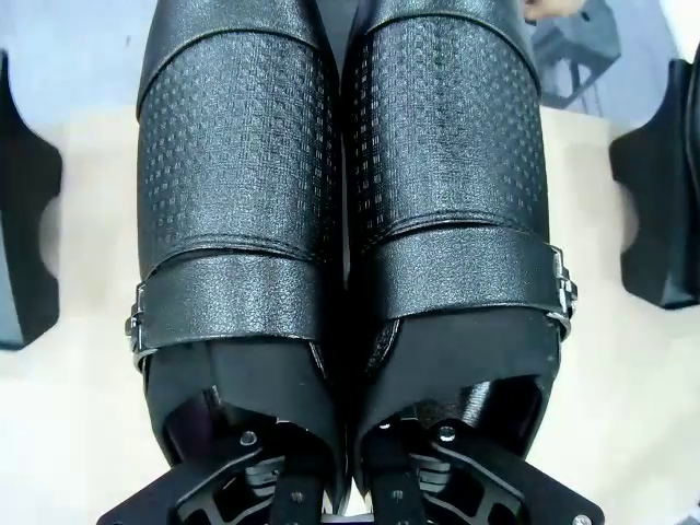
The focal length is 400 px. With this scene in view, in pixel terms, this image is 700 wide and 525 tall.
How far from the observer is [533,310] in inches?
3.94

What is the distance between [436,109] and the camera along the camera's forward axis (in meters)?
0.11

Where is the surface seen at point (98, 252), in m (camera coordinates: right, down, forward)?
(-0.225, -0.015, 0.307)

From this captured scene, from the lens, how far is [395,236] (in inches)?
4.21

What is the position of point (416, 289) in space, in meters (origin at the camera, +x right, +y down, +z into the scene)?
(0.017, 0.005, 0.100)

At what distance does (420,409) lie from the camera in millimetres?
103

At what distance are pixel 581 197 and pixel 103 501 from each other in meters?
0.59

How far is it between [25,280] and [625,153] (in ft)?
1.92

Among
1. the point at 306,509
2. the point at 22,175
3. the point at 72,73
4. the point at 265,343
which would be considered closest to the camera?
the point at 306,509

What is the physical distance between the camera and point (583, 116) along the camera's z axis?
1.179 feet

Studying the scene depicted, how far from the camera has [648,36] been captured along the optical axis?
131.0cm

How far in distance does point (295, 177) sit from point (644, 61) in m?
2.07

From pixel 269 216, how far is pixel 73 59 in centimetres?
124.4

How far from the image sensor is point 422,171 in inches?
4.18

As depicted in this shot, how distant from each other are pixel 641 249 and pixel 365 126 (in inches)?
14.47

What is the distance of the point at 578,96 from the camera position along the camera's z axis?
1256 mm

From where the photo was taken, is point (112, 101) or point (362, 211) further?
point (112, 101)

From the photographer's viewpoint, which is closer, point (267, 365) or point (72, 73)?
point (267, 365)

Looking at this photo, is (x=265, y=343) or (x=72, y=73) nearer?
(x=265, y=343)

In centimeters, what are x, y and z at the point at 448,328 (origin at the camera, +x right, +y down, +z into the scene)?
(2.5, 1.5, 9.7)

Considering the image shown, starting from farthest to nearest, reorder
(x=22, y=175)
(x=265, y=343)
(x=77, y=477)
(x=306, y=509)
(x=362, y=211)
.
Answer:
1. (x=77, y=477)
2. (x=22, y=175)
3. (x=362, y=211)
4. (x=265, y=343)
5. (x=306, y=509)

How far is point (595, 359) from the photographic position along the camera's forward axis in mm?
356

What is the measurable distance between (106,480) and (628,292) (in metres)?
0.58
